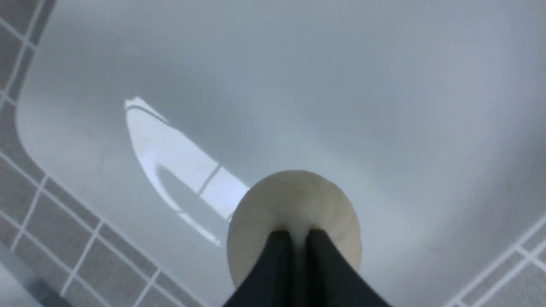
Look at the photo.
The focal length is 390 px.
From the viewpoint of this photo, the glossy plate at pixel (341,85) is 196 millimeters away.
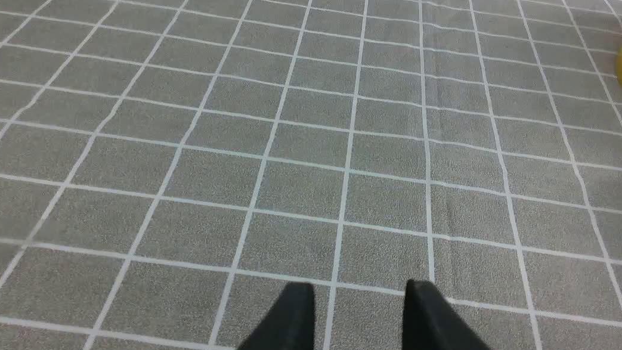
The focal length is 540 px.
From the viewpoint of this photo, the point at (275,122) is 337 millimeters away.
